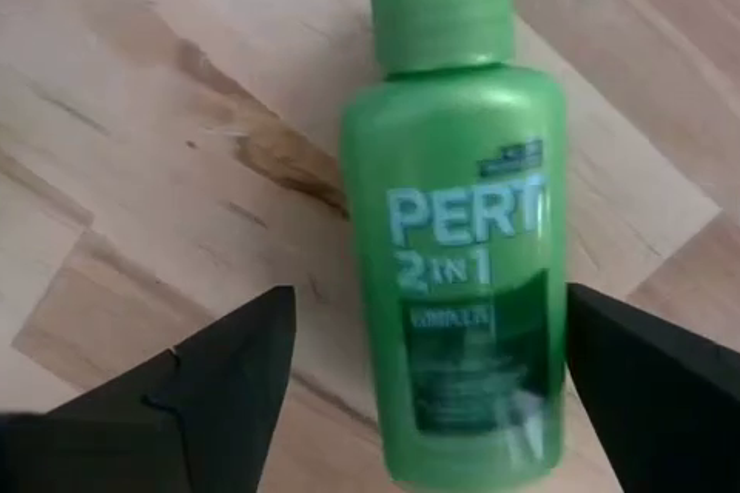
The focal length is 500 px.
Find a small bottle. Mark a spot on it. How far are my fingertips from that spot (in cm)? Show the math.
Where the fingertips would meet: at (435, 302), depth ≈ 10.9 cm
Small bottle: at (455, 131), depth ≈ 7.5 cm
Forward = object depth - fingertip depth = 7.5 - 10.9 = -3.4 cm
Right of the fingertips ≈ 0.0 cm
Down from the fingertips ≈ -3.1 cm
Distance = √(forward² + right² + down²) = √((-3.4)² + 0.0² + (-3.1)²) = 4.6 cm
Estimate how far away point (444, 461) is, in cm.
9.2
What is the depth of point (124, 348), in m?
0.120
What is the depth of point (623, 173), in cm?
10.0
